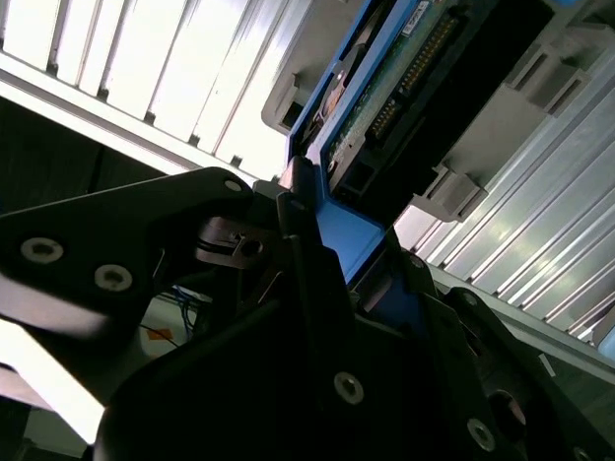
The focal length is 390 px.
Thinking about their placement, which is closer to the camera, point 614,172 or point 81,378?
point 81,378

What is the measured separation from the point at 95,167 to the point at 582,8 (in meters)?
1.244

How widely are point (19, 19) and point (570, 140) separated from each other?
0.457m

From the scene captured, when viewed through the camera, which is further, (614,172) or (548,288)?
(548,288)

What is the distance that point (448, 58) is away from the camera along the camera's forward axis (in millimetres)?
107

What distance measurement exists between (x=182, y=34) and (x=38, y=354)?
289 mm

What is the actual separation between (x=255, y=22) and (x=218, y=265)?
0.800 feet

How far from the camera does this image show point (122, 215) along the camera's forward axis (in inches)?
3.25

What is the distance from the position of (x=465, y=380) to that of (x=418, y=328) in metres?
0.017

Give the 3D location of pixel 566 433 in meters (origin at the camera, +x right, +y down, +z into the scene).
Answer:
(0.056, 0.044, 0.083)

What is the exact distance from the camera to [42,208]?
7.4 cm

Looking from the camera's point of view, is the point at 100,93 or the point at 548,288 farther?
the point at 548,288

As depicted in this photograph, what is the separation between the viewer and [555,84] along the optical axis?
0.296 m

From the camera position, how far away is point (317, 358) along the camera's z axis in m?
0.068

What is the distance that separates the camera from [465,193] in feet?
1.110

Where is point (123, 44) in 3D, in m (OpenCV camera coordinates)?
(-0.142, -0.143, 0.297)

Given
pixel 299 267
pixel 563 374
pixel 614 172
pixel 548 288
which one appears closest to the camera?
pixel 299 267

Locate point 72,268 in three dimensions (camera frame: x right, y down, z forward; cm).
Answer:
(-4.0, 0.7, 6.6)

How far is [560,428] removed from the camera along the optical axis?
0.084 metres

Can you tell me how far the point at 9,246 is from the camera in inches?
2.54

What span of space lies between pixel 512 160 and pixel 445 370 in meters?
0.327

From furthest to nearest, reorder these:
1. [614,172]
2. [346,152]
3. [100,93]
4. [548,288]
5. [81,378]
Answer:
[548,288]
[614,172]
[100,93]
[346,152]
[81,378]

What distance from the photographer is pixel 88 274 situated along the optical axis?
0.219 feet
